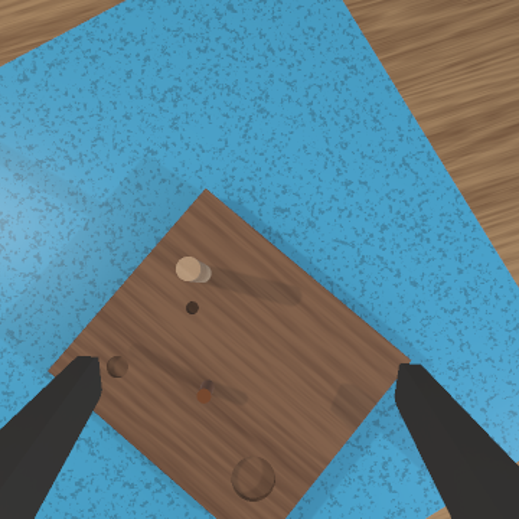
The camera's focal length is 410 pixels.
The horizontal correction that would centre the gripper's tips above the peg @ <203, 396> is 1.2 in.
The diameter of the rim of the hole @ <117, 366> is 0.4 in.
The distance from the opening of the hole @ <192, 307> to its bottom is 0.4 in.
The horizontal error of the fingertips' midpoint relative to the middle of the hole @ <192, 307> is 1.2 in.
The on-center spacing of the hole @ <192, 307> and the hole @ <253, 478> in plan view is 3.4 in.
